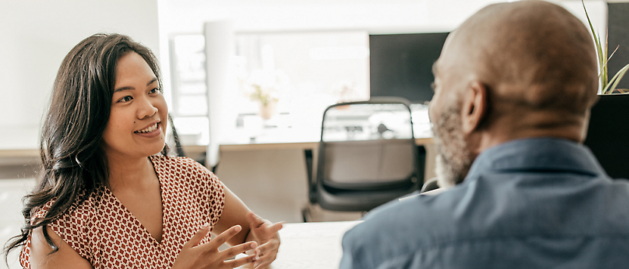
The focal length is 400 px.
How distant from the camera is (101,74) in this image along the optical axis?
0.78m

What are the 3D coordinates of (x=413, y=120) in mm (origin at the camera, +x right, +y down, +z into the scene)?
(658, -93, 2623)

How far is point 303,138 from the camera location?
7.79ft

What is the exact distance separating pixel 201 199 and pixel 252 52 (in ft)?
8.79

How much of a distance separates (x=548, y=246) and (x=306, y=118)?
2776 millimetres

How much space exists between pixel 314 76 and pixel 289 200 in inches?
55.2

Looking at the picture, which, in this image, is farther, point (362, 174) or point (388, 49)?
point (388, 49)

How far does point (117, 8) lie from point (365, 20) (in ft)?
8.27

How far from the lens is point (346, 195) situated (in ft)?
6.23

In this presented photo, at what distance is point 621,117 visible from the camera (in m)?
0.89

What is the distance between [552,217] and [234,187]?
8.19ft

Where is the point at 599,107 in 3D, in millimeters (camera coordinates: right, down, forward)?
(647, -61, 897)

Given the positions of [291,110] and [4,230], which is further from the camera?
[291,110]

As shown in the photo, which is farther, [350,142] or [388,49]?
[388,49]

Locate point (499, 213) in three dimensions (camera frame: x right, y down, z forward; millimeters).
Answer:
(157, 67, 335)

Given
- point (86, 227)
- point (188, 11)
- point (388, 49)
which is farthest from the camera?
point (188, 11)

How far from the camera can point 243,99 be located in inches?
131

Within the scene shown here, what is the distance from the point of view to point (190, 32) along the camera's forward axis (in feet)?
9.50

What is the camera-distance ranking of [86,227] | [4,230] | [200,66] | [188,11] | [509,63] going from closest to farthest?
1. [509,63]
2. [86,227]
3. [4,230]
4. [200,66]
5. [188,11]

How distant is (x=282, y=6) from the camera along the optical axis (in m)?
3.68

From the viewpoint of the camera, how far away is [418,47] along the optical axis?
8.33 feet

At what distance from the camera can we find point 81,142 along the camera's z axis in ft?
2.59

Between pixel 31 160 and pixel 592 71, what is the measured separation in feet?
6.85
